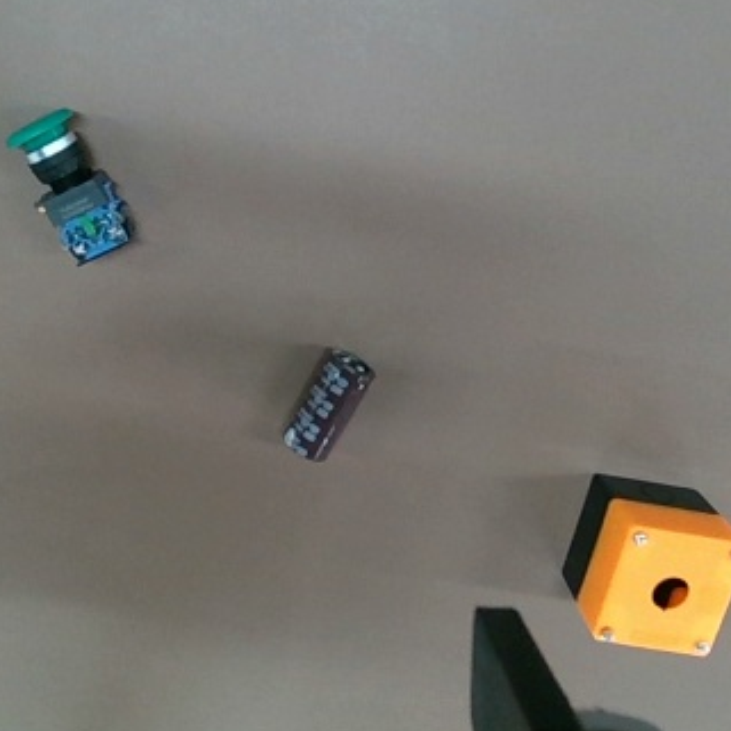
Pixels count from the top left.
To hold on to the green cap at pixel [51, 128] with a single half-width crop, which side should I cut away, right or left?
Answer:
right
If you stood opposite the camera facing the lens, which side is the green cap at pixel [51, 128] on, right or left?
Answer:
right
